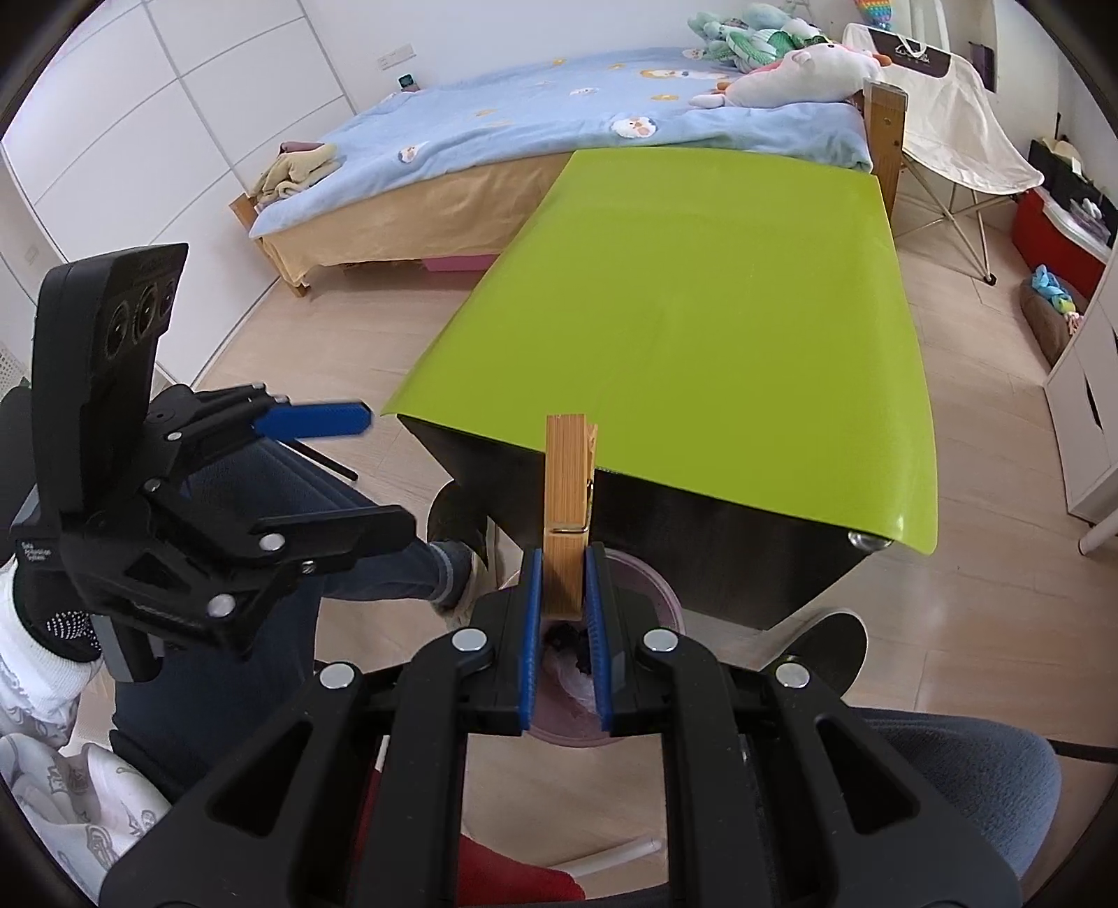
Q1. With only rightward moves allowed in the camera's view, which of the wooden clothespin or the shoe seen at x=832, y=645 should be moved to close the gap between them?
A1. the wooden clothespin

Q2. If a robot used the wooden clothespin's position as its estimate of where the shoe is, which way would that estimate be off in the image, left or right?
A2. left

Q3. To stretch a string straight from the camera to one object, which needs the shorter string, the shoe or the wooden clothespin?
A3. the wooden clothespin

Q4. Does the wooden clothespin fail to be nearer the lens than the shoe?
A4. no

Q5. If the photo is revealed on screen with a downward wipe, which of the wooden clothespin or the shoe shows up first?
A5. the wooden clothespin

